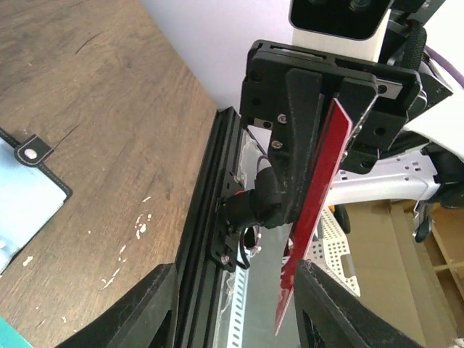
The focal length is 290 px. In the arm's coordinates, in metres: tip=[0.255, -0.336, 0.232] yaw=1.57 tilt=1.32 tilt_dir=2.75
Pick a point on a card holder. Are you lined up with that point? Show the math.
Card holder: at (32, 192)
Going straight down, the gripper lands: left of the image
Error right in the image ~ -0.015 m, ignoring height (the point only appears right of the landing spot because of the viewpoint)
Error up in the image ~ 0.112 m
Image right, in the arm's axes = (cos(yaw), sin(yaw)) = (cos(1.57), sin(1.57)) = (0.001, 1.000)
Image up, in the arm's axes = (-sin(yaw), cos(yaw)) = (-1.000, 0.001)
Move = error right * image right + error up * image up = -0.015 * (0.001, 1.000) + 0.112 * (-1.000, 0.001) = (-0.112, -0.015) m
Target = tip + move = (0.255, -0.336) + (-0.112, -0.015) = (0.143, -0.351) m
Distance to move = sqrt((-0.112)**2 + (-0.015)**2) = 0.113 m
Lined up (within 0.02 m)? 0.113 >= 0.02, so no
